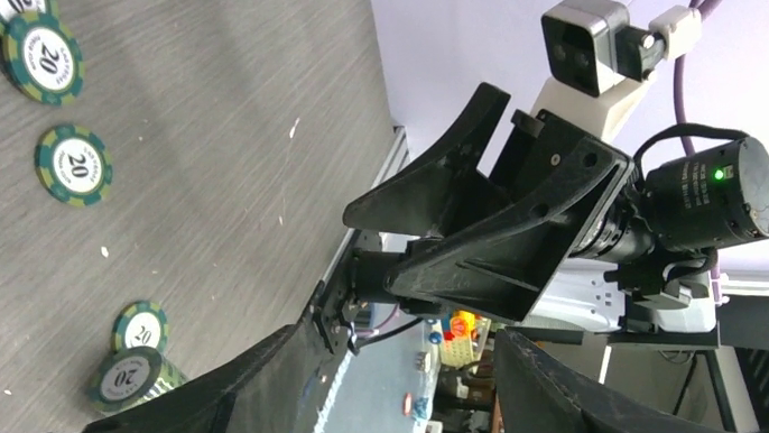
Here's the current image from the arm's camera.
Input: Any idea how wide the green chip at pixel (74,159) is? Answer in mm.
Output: 37 mm.
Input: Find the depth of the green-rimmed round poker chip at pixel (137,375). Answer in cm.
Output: 25.4 cm.
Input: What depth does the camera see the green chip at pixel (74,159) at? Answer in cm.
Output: 23.9 cm.
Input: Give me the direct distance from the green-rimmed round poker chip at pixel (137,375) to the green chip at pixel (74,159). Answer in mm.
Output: 114 mm.
